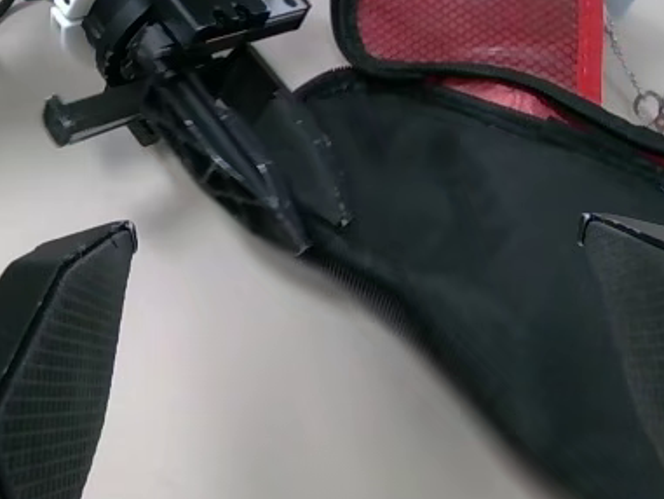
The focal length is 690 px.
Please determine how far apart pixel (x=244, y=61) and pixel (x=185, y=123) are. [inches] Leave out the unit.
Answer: 1.6
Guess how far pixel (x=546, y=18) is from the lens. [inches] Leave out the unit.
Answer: 12.4
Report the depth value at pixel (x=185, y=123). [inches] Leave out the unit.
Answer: 9.6
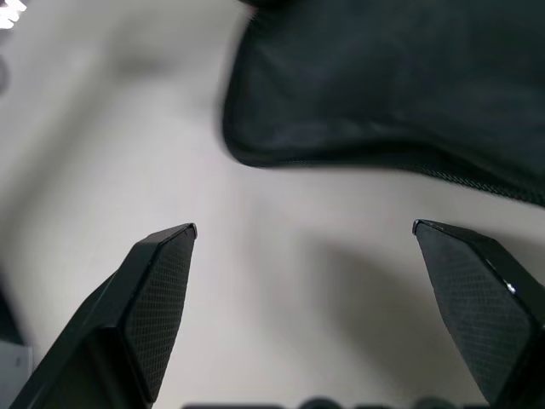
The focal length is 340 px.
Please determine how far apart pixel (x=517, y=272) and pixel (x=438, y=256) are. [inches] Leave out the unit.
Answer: 0.9
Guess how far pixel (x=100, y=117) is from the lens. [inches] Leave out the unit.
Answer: 10.8
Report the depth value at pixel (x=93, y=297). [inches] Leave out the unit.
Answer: 2.5
